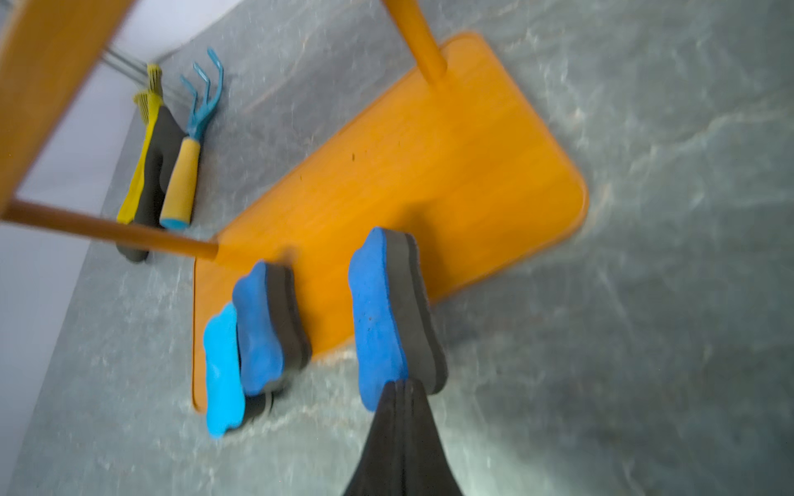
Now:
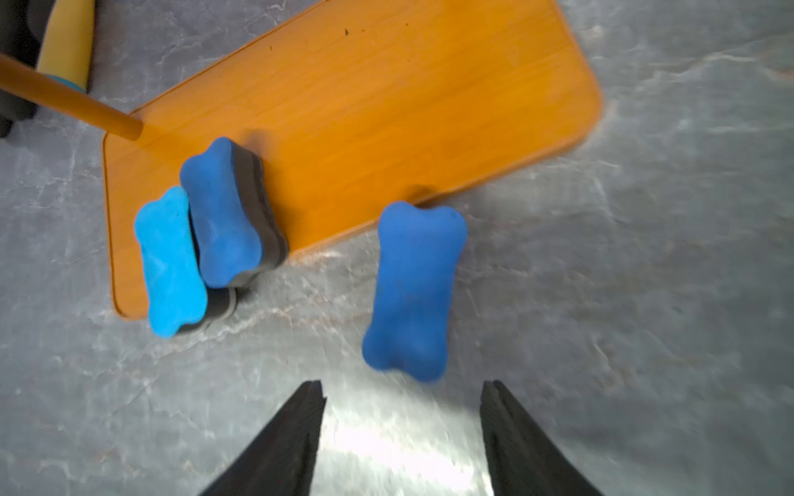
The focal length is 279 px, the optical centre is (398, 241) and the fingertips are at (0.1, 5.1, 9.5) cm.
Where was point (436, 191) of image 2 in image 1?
[433, 294]
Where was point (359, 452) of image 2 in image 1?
out of view
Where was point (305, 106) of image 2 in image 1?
[324, 222]
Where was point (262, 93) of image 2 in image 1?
[294, 214]
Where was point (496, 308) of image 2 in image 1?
[505, 421]
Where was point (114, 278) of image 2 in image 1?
[194, 375]
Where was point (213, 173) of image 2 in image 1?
[253, 292]
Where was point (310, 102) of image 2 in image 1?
[328, 219]
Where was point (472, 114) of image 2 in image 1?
[460, 216]
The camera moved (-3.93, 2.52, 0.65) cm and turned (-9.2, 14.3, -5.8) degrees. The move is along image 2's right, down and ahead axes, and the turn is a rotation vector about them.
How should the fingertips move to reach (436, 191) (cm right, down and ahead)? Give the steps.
Same point in image 1: (433, 294)
Lens distortion: small
With the camera's turn undone = (433, 294) rotated by (9.2, -14.3, 5.8) degrees = (360, 248)
Shift in x = 360 - 436 = -76 px
Pixels from centre = 360 - 398 = -38 px
Depth = (focal length * move right - pixels from centre * move ahead) / shift = (279 * (-3.93) - (-38) * 0.65) / (-76) = (-1096.47 - (-24.7)) / (-76) = -1071.77 / (-76) = 14.1 cm
Right of the camera ≈ 2.0 cm
Down from the camera ≈ -2.3 cm
From the fingertips = (right, down, depth) - fingertips = (2.0, -2.3, 14.1) - (0.1, 5.1, 9.5) = (1.9, -7.4, 4.6) cm
If I closed now, would that point be between the fingertips? no
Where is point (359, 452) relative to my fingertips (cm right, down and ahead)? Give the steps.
Same point in image 1: out of view, so can't triangulate
Depth by eye ≈ 13.8 cm
Right of the camera ≈ -2.0 cm
Down from the camera ≈ 9.8 cm
From the fingertips = (right, down, depth) - fingertips = (-2.0, 9.8, 13.8) - (0.1, 5.1, 9.5) = (-2.1, 4.7, 4.3) cm
If I closed now, would that point be between the fingertips? no
